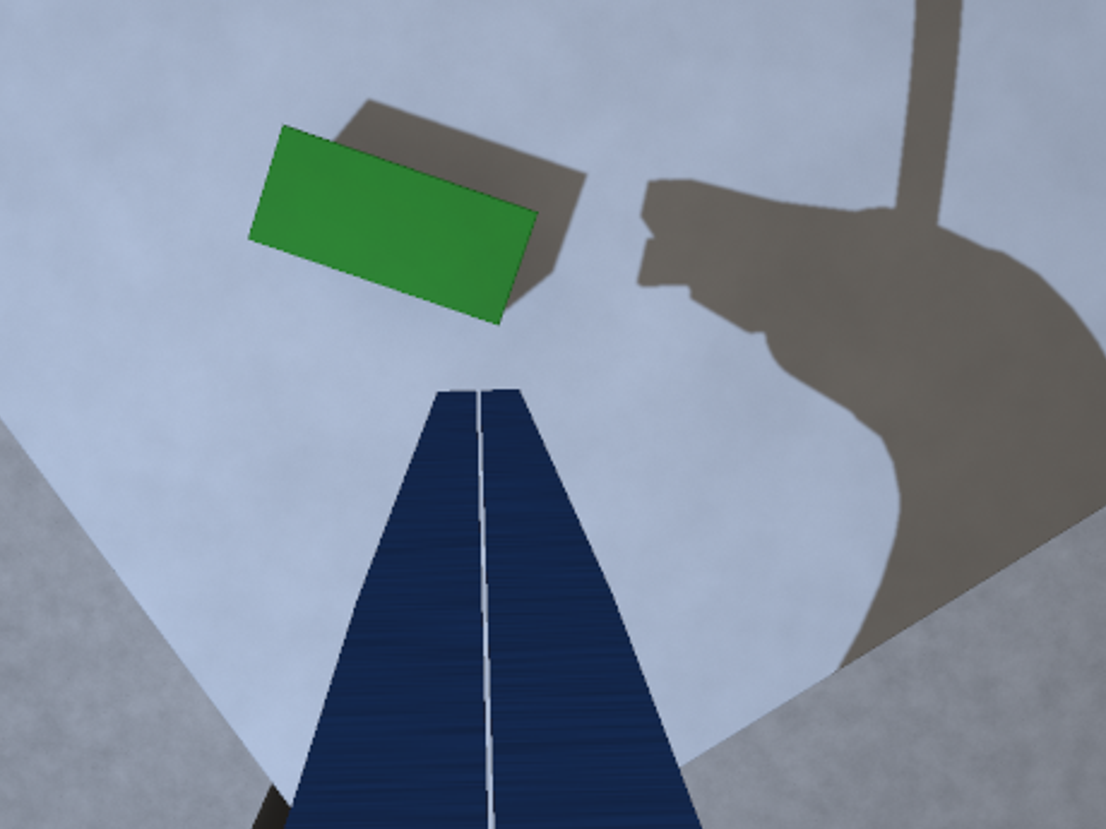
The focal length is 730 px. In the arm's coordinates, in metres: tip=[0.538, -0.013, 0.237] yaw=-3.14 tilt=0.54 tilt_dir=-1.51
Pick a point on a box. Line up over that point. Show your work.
Box: at (393, 224)
Where the gripper would land: (490, 335)
Gap right in the picture ≈ -0.036 m
Gap up in the picture ≈ 0.050 m
Picture right, in the arm's axes = (cos(yaw), sin(yaw)) = (cos(-3.14), sin(-3.14)) = (-1.000, -0.002)
Picture up, in the arm's axes = (-sin(yaw), cos(yaw)) = (0.002, -1.000)
Move = gap right × picture right + gap up × picture up = -0.036 × (-1.000, -0.002) + 0.050 × (0.002, -1.000) = (0.036, -0.050) m
Goal = tip + move = (0.538, -0.013) + (0.036, -0.050) = (0.574, -0.063) m
Length of the move = √(0.036² + (-0.050)²) = 0.062 m
Lined up before moving (within 0.02 m)? 0.062 ≥ 0.02, so no
